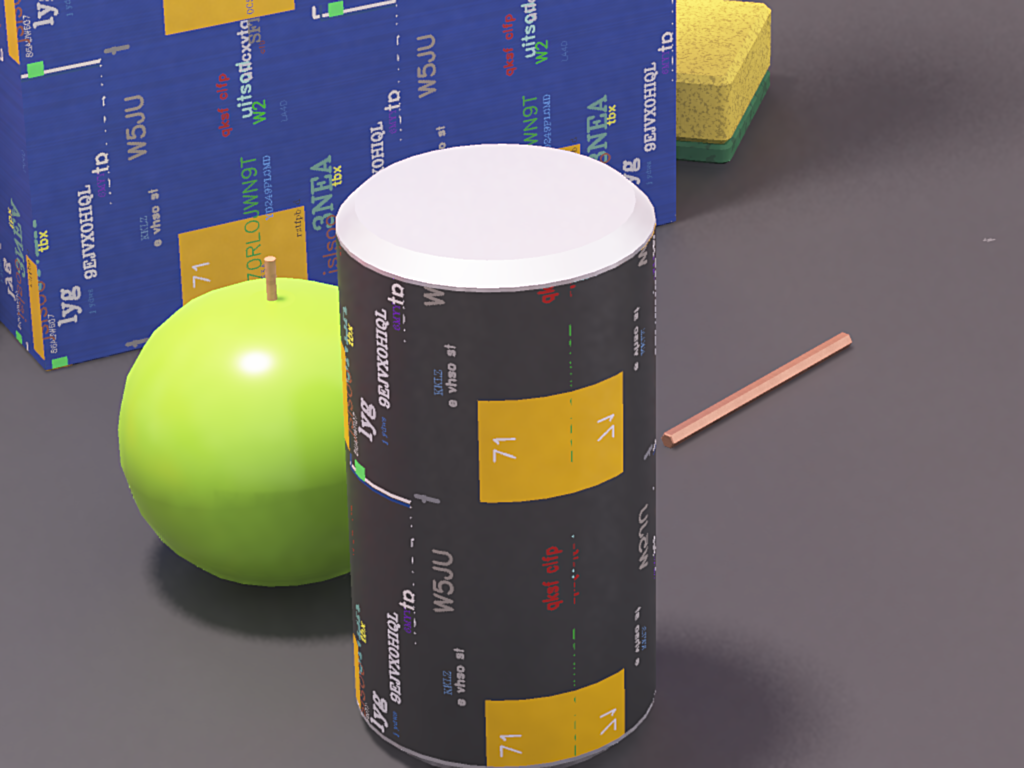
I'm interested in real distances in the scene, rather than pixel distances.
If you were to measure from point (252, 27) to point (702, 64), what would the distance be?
0.564 ft

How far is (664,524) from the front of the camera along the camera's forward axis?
89.4cm

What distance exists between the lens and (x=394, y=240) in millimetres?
751

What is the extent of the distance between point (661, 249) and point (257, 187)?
0.12 meters

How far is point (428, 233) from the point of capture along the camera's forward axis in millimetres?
754

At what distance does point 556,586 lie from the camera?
774 millimetres

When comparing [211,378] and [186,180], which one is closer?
[211,378]

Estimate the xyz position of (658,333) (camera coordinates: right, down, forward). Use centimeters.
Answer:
(3.9, -1.3, 98.5)

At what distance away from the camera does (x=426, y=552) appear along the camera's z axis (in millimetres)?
772

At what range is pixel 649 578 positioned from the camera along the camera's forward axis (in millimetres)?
797

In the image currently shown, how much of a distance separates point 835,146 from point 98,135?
0.25m

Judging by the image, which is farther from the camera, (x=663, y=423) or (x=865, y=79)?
(x=865, y=79)

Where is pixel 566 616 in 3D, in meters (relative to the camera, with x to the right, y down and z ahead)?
(0.011, 0.049, 0.778)

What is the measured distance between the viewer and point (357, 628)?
2.635ft

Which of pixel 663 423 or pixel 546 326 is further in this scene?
pixel 663 423

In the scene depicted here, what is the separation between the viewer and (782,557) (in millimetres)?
879

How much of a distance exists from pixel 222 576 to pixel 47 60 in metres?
0.15
